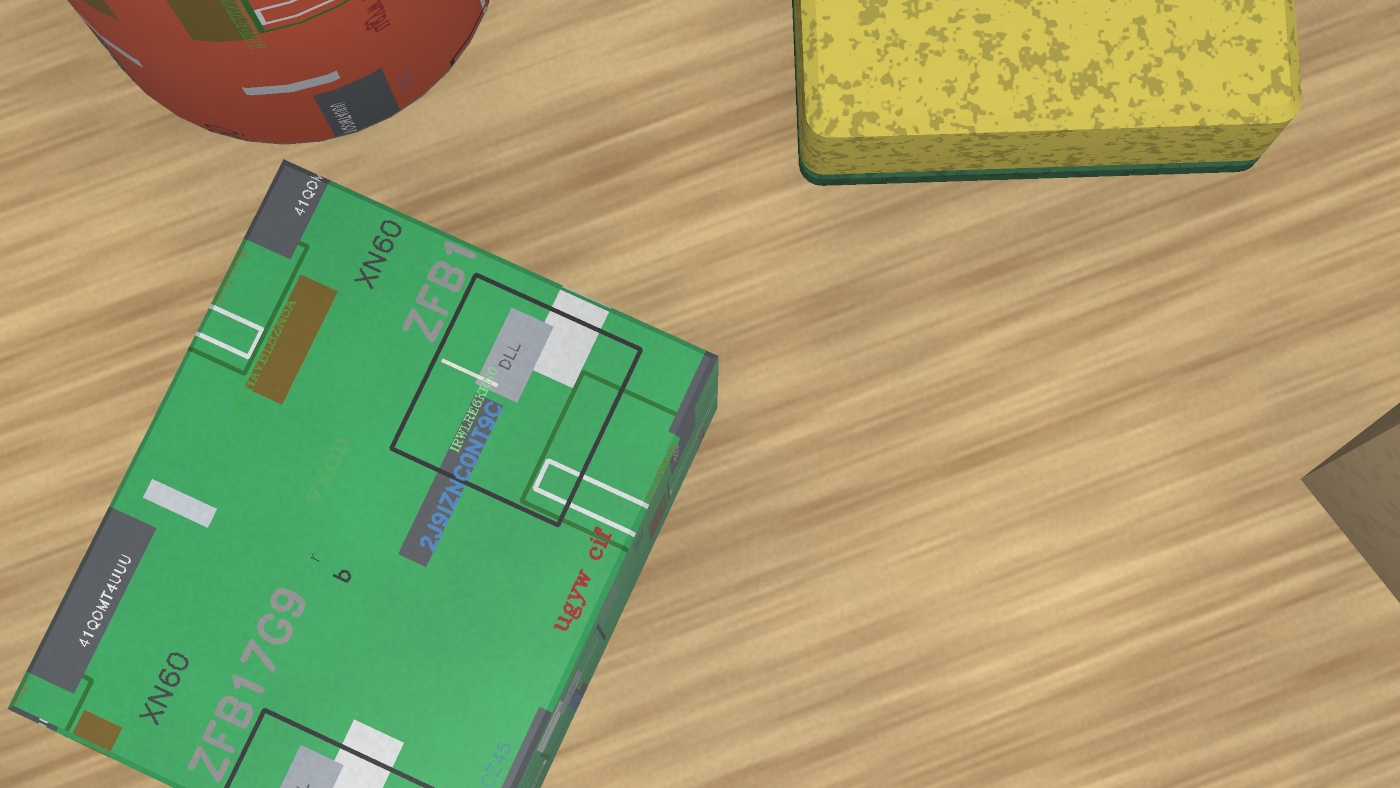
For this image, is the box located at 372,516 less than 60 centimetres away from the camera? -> Yes
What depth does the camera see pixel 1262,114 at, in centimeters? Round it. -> About 36 centimetres
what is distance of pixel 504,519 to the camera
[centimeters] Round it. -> About 34 centimetres
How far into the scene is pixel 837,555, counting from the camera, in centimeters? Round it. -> About 38 centimetres
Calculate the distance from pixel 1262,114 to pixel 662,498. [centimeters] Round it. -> About 10 centimetres
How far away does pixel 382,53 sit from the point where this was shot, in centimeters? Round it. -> About 36 centimetres
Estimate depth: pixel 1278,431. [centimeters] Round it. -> About 38 centimetres
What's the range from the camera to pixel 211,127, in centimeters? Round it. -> About 38 centimetres
